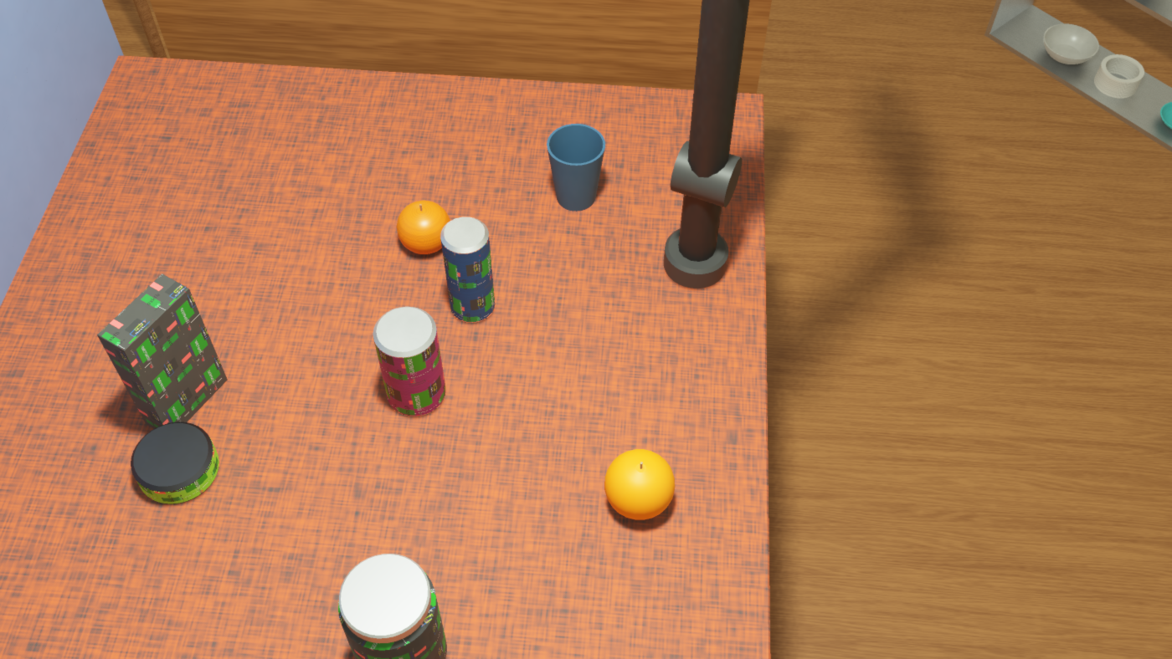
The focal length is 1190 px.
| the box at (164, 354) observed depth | 1.22 m |
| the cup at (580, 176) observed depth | 1.44 m |
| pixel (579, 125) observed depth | 1.46 m |
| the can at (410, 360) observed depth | 1.23 m |
